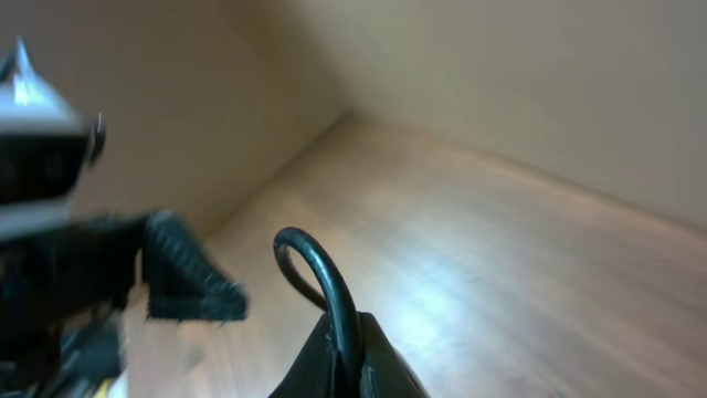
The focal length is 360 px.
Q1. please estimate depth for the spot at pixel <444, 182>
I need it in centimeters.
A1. I'd say 64.4 cm.

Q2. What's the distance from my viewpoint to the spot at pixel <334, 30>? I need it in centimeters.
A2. Somewhere near 71.1 cm.

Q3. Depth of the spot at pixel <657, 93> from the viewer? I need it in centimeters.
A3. Close to 32.8 cm.

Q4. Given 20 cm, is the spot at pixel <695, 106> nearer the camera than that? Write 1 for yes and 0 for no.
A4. 0

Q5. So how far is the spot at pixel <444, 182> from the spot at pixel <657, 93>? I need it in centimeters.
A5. Roughly 34.3 cm.

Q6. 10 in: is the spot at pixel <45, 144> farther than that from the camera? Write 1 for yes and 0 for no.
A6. 0

